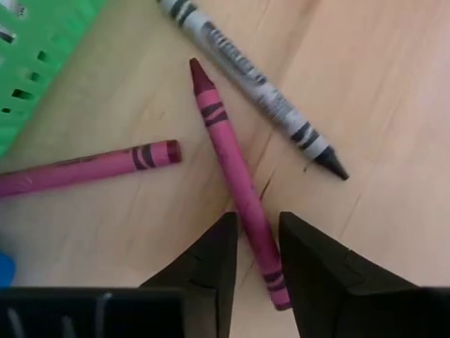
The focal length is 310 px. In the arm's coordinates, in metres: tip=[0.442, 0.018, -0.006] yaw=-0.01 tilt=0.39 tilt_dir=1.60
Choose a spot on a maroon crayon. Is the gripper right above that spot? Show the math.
Maroon crayon: at (233, 178)
Where the gripper would land: (260, 222)
Error right in the picture ≈ -0.009 m
Error up in the picture ≈ 0.016 m
Picture right, in the arm's axes = (cos(yaw), sin(yaw)) = (cos(-0.01), sin(-0.01)) = (1.000, -0.010)
Picture up, in the arm's axes = (-sin(yaw), cos(yaw)) = (0.010, 1.000)
Move = error right × picture right + error up × picture up = -0.009 × (1.000, -0.010) + 0.016 × (0.010, 1.000) = (-0.009, 0.016) m
Target = tip + move = (0.442, 0.018) + (-0.009, 0.016) = (0.433, 0.034) m
Length of the move = √((-0.009)² + 0.016²) = 0.018 m
Lined up (within 0.02 m)? 0.018 < 0.02, so yes
